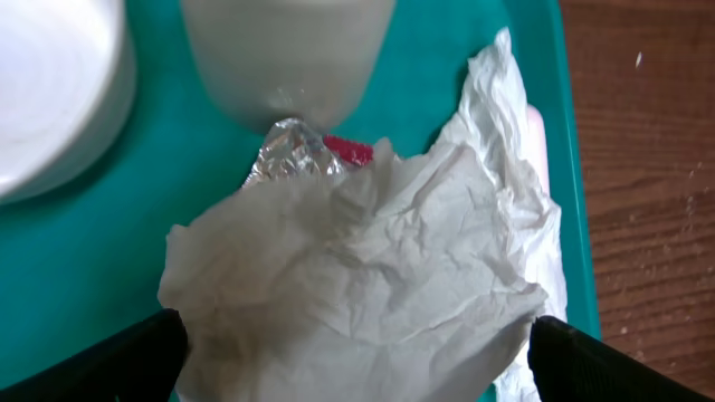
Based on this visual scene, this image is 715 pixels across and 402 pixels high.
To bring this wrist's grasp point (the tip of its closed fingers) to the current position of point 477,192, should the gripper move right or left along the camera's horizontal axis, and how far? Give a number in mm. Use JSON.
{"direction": "right", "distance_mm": 32}

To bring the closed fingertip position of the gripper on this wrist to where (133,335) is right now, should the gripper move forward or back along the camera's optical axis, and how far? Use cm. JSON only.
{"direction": "back", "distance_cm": 2.0}

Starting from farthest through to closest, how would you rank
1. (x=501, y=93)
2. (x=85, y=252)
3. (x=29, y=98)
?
(x=501, y=93), (x=85, y=252), (x=29, y=98)

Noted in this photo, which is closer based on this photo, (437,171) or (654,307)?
(437,171)

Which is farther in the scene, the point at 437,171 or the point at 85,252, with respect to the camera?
the point at 85,252

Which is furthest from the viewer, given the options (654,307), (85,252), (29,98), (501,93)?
(654,307)

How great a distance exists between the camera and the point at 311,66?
0.338 ft

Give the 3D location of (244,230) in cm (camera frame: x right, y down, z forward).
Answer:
(-3.0, 0.8, 9.6)

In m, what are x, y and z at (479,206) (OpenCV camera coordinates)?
(0.031, 0.001, 0.094)

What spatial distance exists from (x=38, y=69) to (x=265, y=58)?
2.28 inches

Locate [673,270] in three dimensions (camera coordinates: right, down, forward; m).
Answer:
(0.174, 0.038, 0.199)

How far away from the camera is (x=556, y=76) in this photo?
16.9cm

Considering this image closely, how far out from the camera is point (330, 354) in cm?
8.7

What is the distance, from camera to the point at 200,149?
14.5 cm

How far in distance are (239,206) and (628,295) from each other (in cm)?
20.4

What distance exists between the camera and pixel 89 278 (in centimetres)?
13.3

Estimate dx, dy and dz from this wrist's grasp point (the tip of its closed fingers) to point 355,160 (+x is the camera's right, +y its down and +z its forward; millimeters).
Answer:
(0, -51, 56)

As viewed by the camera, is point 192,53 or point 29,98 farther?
point 192,53

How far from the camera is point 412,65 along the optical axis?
0.167m

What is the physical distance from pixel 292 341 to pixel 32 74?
9.5 cm

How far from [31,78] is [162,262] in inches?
2.87

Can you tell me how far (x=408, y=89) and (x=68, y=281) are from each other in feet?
0.512

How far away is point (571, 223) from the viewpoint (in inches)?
6.56

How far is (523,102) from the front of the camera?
0.527 feet

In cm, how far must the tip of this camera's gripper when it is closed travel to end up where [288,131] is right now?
7.3

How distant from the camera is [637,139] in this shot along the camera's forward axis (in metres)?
0.198

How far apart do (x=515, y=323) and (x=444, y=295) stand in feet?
0.069
